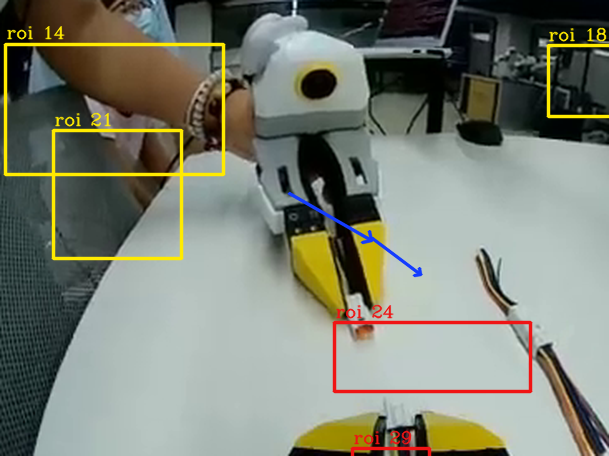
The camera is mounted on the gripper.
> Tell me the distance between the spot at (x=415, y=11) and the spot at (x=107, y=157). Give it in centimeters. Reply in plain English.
The distance from the spot at (x=415, y=11) to the spot at (x=107, y=157) is 60.0 cm.
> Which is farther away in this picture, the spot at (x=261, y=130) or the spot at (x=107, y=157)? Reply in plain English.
Checking the spot at (x=261, y=130) against the spot at (x=107, y=157), the farther from the camera turns out to be the spot at (x=107, y=157).
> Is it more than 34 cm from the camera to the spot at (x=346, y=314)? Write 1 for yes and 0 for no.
0
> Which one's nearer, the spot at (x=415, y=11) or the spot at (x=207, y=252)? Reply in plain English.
Of the two, the spot at (x=415, y=11) and the spot at (x=207, y=252), the one nearest the camera is the spot at (x=207, y=252).
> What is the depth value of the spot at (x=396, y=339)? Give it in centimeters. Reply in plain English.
The depth of the spot at (x=396, y=339) is 17.0 cm.
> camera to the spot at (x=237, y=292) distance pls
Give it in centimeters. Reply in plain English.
The depth of the spot at (x=237, y=292) is 22.1 cm.
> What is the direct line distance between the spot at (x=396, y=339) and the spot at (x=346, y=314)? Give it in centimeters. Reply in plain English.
The distance from the spot at (x=396, y=339) to the spot at (x=346, y=314) is 3.1 cm.
